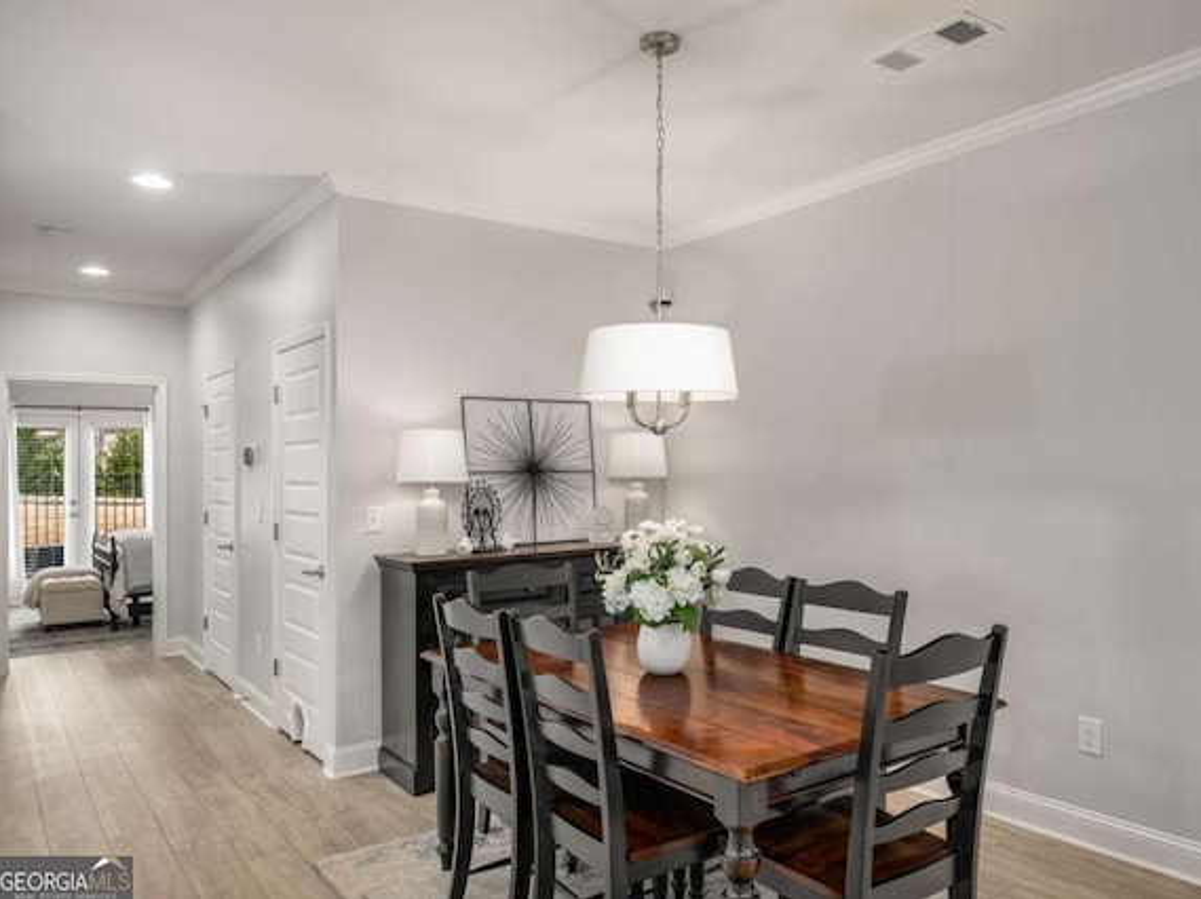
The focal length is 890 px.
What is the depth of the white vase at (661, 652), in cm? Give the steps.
Edge pixels: (635, 649), (692, 649)
True span ~ 15.9 cm
Span in the image = 692 - 635 = 57 px
Distance from the camera = focal length * true span / span in the image = 890 * 15.9 / 57 = 248.3 cm
